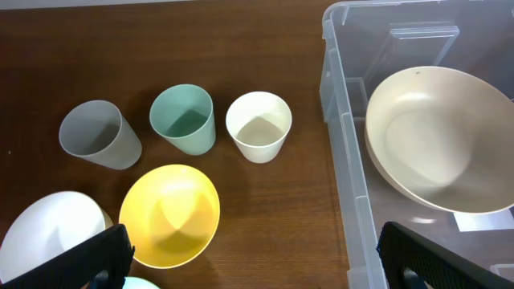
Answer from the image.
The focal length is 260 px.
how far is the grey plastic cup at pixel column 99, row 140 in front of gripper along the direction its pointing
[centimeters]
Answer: 25.4 cm
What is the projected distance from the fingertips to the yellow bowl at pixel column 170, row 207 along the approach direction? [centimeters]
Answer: 20.6 cm
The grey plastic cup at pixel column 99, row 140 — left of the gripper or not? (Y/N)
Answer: Y
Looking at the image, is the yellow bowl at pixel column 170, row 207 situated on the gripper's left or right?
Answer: left
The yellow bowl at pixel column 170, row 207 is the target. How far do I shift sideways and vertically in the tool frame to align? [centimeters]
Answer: left: 11.7 cm and down: 15.7 cm
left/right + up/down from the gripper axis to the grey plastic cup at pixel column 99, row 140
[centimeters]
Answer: left: 22.0 cm and down: 8.0 cm
